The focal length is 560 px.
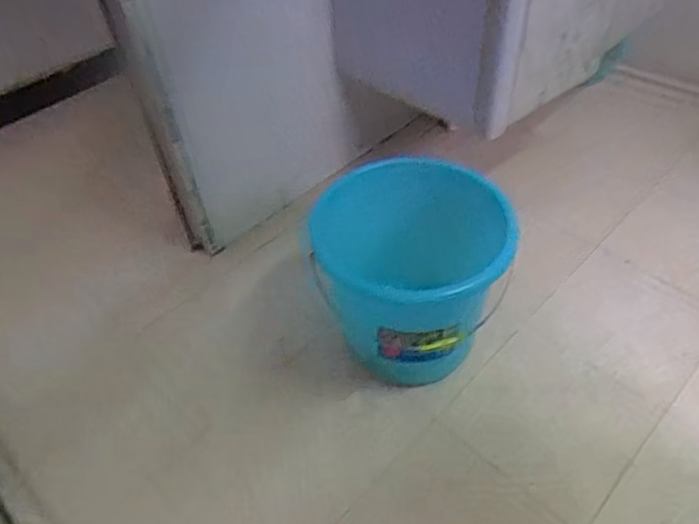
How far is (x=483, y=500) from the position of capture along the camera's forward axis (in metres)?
0.957

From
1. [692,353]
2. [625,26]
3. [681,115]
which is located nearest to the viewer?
[692,353]

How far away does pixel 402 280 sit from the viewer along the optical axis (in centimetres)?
93.8

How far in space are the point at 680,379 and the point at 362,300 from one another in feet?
2.130

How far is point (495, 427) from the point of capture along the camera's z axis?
102.9 centimetres

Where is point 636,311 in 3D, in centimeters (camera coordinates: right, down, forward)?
(60.5, 10.4, 118.0)

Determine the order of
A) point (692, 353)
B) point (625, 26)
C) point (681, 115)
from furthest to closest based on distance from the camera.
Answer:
point (681, 115) > point (625, 26) > point (692, 353)

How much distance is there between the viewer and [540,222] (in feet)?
4.657

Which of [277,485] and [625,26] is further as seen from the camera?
[625,26]

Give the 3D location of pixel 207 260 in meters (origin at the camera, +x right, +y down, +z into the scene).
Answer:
(-0.350, -0.003, 1.386)

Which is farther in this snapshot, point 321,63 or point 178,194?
point 178,194

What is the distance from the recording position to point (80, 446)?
1.015m

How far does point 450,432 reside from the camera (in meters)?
1.027

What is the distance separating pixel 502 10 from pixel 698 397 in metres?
0.783

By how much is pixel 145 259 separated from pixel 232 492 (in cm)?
63.9

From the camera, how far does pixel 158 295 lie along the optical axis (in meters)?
1.395

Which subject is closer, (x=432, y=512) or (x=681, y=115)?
(x=432, y=512)

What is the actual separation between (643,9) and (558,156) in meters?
0.438

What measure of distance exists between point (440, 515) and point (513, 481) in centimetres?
14.1

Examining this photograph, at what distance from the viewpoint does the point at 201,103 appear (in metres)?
1.223

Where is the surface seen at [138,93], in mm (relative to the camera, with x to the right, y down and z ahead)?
(-425, -340, 1129)

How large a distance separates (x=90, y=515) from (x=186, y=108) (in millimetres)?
816

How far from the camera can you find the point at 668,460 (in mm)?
968
